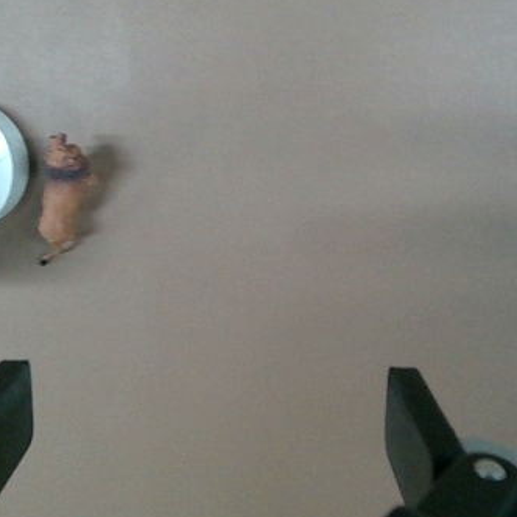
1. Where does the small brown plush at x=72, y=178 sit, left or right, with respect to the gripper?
Left.
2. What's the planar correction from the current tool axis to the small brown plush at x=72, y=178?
Move 0.129 m to the left and 0.031 m up.
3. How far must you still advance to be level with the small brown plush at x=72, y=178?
0.317 m or so.
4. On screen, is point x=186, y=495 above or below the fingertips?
Point x=186, y=495 appears below the fingertips in the picture.
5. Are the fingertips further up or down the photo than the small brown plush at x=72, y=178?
The fingertips are further down in the photo.
